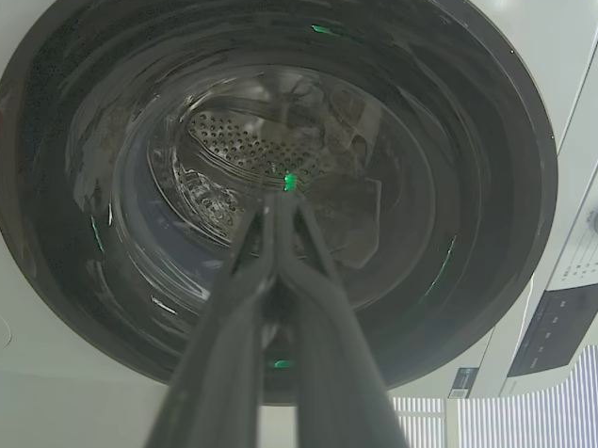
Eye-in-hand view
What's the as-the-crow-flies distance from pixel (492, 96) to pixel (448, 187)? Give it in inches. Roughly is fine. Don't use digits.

Four inches

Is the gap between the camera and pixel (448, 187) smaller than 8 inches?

No

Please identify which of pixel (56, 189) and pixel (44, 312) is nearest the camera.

Pixel (56, 189)

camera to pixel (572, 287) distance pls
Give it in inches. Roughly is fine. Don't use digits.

Twenty inches

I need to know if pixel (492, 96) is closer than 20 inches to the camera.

Yes

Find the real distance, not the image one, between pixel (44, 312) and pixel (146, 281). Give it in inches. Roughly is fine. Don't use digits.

Seven inches

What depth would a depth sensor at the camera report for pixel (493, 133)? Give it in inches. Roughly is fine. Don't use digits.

Fourteen inches

